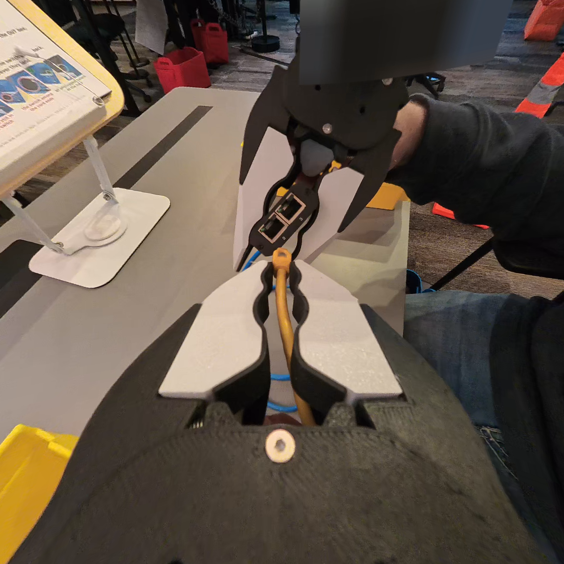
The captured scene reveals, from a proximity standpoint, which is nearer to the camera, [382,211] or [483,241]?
[382,211]

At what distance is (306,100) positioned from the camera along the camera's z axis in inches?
5.68

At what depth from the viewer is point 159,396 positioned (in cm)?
6.2

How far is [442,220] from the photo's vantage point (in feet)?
4.430

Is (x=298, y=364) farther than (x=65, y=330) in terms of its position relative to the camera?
No

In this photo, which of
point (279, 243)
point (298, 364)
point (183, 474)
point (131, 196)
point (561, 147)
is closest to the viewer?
point (183, 474)

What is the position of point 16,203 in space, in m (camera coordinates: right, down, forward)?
(-0.335, -0.099, 0.298)

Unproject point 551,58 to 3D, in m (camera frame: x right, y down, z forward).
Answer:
(2.849, -2.367, 2.501)

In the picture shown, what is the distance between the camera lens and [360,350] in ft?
0.245

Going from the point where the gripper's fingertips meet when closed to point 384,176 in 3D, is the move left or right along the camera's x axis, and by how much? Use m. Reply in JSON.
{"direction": "right", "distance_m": 0.068}

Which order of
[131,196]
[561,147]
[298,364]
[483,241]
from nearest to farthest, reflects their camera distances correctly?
[298,364] → [561,147] → [131,196] → [483,241]

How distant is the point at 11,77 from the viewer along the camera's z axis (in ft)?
0.957

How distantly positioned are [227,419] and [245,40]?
469.1 centimetres

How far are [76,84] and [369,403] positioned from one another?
0.516 metres

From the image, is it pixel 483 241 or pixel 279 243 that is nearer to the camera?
pixel 279 243

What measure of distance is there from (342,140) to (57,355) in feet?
1.418

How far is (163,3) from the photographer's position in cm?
246.3

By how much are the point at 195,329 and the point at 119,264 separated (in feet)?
1.323

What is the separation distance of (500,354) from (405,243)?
0.198 m

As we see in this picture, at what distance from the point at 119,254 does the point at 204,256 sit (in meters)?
0.150

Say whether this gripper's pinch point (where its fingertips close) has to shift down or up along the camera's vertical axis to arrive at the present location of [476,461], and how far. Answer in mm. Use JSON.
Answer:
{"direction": "down", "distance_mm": 48}

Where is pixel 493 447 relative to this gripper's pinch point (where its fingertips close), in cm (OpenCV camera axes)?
(22.7, 18.8, 11.1)

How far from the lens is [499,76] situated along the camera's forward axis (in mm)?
2329

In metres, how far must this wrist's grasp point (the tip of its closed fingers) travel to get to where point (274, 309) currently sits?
0.210

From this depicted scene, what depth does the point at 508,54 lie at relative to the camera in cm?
259.1

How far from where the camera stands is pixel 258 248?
0.158 metres

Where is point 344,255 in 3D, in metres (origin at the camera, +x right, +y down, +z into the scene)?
(0.103, -0.044, 0.392)
